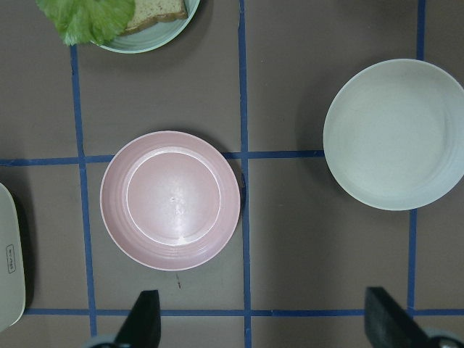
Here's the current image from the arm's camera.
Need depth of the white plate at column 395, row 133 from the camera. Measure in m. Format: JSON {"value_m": 0.468}
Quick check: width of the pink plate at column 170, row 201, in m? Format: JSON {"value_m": 0.202}
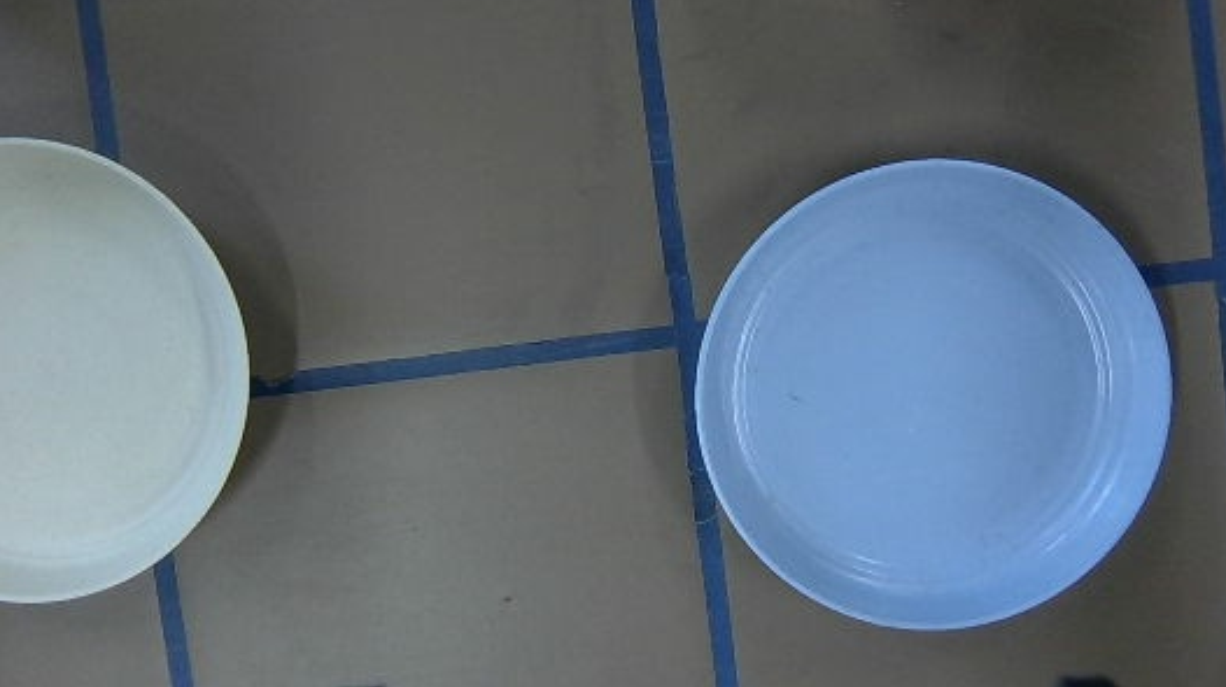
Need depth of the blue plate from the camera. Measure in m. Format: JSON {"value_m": 0.477}
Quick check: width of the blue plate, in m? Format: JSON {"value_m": 0.202}
